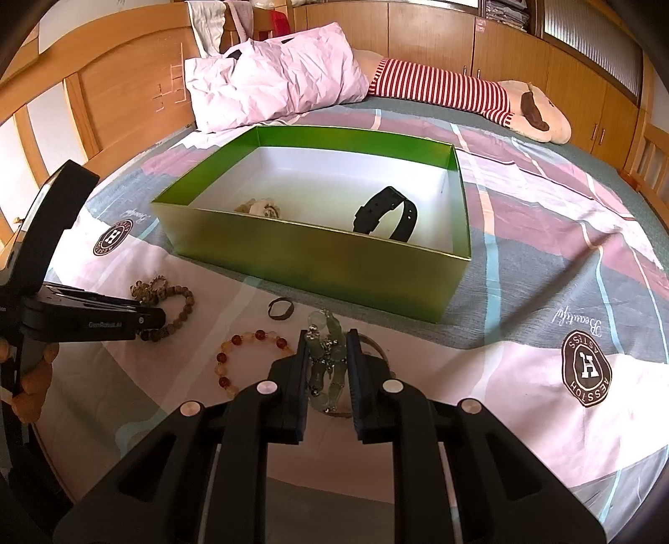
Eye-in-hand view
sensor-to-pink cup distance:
not visible
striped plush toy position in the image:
(460, 96)
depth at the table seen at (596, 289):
table not found
